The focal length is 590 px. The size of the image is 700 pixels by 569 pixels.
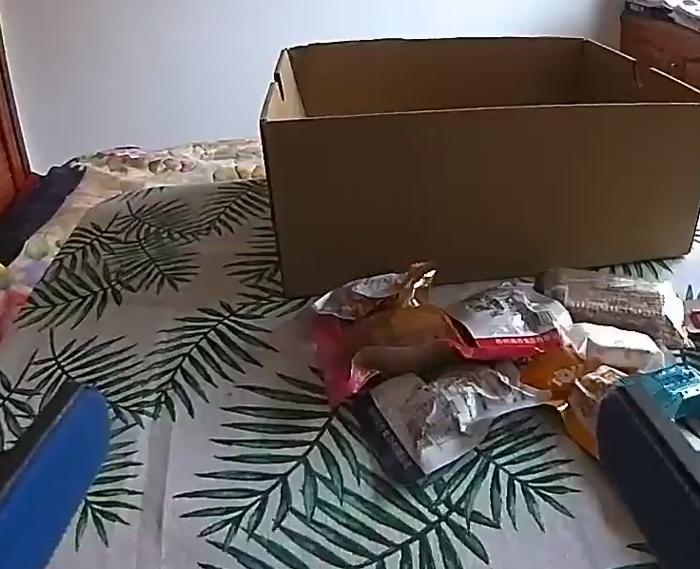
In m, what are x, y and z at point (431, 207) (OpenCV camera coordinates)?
(0.050, -0.046, 0.352)

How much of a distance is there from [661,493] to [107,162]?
141.5 centimetres

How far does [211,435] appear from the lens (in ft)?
0.937

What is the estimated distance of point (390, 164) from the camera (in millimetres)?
334

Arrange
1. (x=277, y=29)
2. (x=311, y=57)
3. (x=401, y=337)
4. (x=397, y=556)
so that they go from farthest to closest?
(x=277, y=29)
(x=311, y=57)
(x=401, y=337)
(x=397, y=556)

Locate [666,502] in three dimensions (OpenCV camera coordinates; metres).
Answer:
(0.049, 0.035, 0.077)

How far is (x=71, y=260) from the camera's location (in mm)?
443

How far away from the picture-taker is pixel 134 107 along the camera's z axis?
209.7 centimetres

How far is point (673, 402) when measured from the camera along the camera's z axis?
247mm

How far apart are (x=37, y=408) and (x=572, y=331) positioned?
30.4cm

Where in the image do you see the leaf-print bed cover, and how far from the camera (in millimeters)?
(262, 520), 241 millimeters

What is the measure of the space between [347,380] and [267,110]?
0.170 m

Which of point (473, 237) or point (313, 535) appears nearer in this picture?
point (313, 535)

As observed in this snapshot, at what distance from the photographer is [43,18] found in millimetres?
1855

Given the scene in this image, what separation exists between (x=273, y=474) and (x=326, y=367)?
2.65 inches

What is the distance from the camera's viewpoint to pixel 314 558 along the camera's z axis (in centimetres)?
22.4

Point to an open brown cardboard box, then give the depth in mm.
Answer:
(486, 169), 340 mm

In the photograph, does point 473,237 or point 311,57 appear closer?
point 473,237

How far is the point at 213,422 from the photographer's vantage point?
29.3cm
